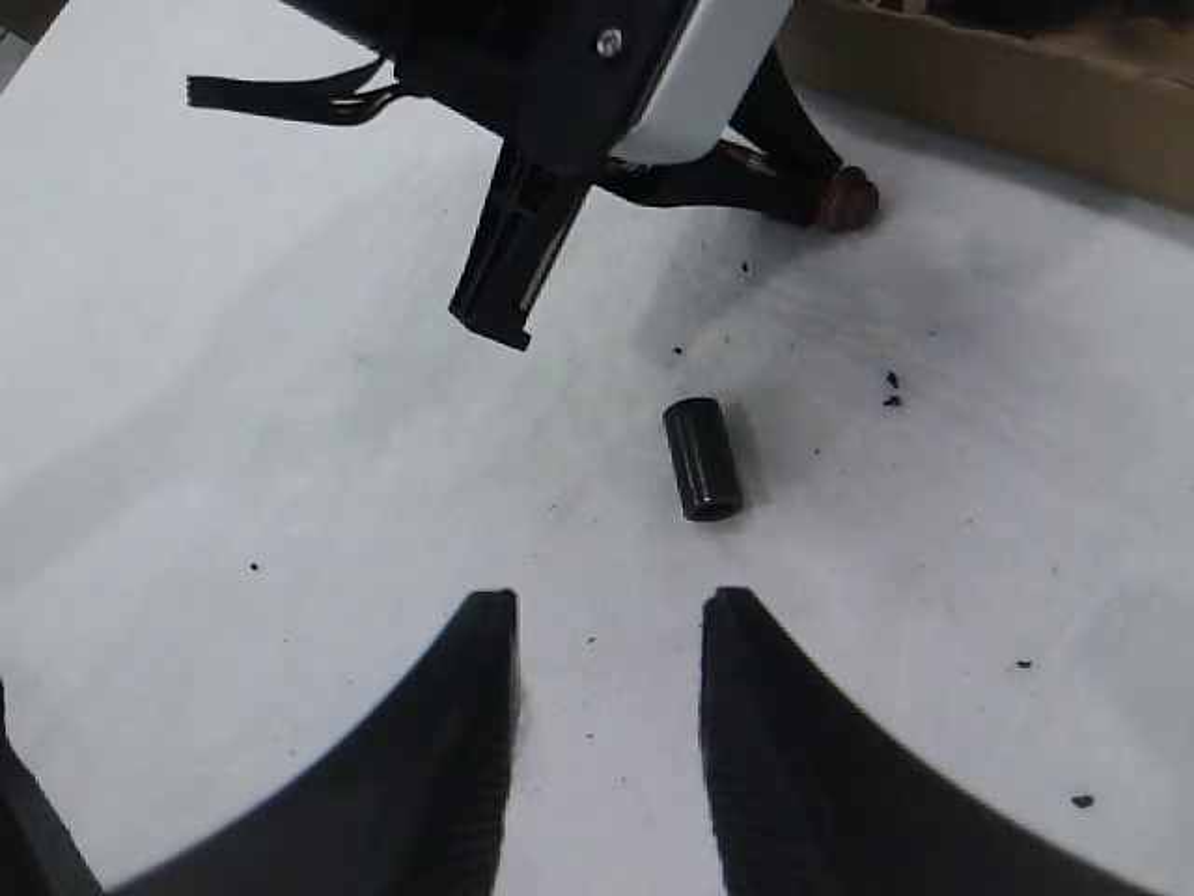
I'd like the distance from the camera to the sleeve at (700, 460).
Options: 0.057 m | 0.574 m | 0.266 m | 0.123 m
0.266 m
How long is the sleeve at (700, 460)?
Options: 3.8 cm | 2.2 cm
3.8 cm
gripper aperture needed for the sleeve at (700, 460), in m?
0.018 m.
